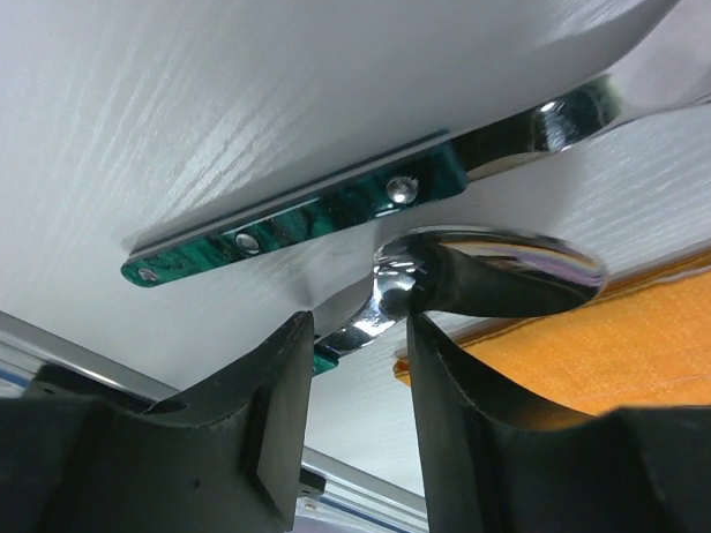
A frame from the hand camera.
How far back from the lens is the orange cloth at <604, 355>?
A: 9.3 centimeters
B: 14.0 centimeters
B
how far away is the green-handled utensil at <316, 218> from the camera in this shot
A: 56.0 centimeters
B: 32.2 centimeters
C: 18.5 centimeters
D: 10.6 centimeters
D
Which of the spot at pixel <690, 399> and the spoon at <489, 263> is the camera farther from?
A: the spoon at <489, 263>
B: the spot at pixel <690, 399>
B
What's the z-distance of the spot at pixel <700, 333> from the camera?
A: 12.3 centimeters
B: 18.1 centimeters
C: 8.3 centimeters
A
